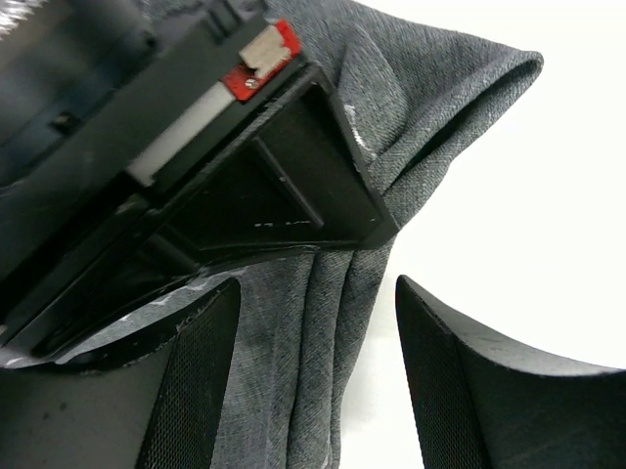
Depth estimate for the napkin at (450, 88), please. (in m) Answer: approx. 0.149 m
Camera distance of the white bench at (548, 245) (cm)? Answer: approx. 16.2 cm
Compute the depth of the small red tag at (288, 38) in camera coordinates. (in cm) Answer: approx. 8.2 cm
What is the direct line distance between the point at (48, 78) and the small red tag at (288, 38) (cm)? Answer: approx. 4.7 cm
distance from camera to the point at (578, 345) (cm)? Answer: approx. 16.5 cm
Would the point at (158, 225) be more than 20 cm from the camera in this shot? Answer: no
